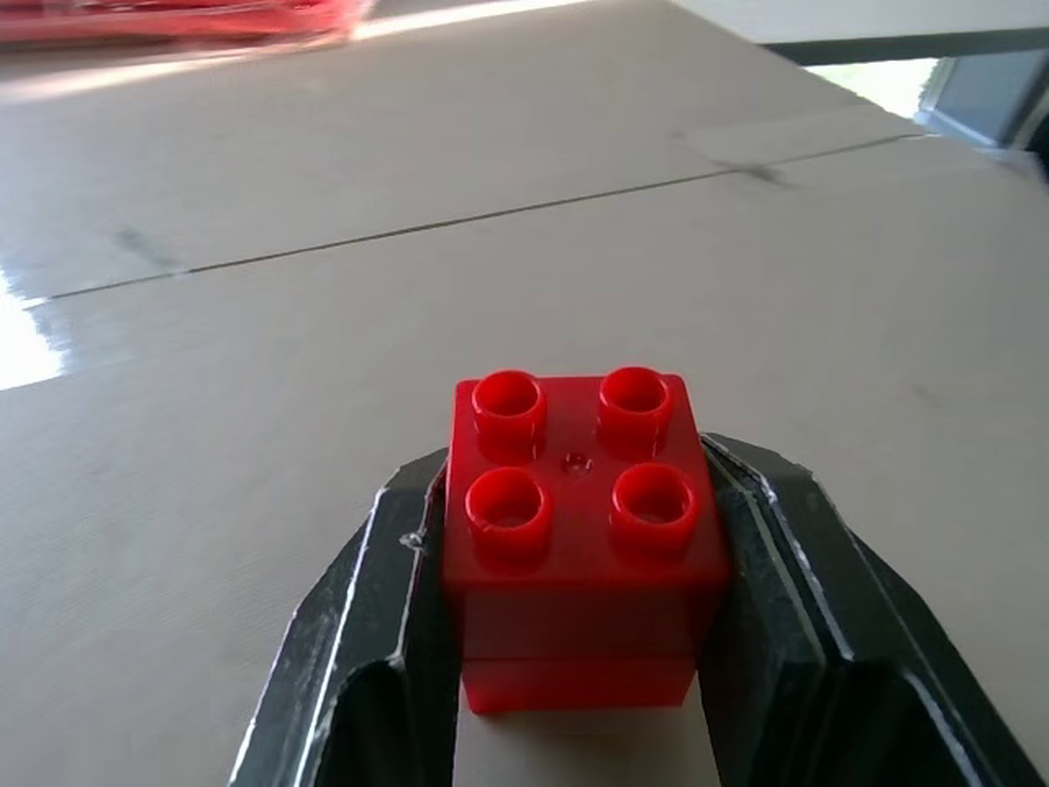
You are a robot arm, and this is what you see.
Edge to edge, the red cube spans 0.030 m.
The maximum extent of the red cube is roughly 0.044 m.
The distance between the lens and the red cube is 0.066 m.
